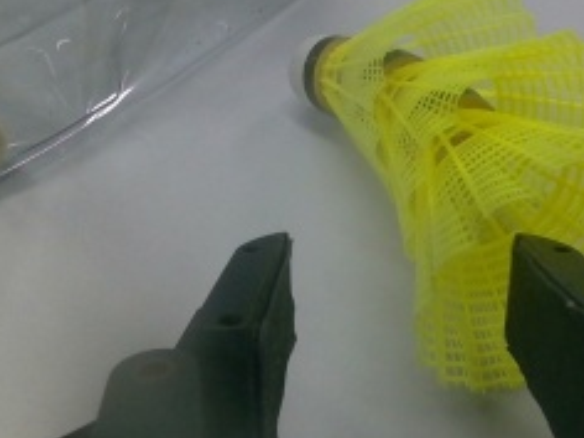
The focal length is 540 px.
[INFO] the shuttlecocks at x=520, y=157 distance to camera (cm): 11.2
[INFO] further back: the spot at pixel x=28, y=124 or the spot at pixel x=1, y=228: spot at pixel x=28, y=124
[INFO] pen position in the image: No pen in view
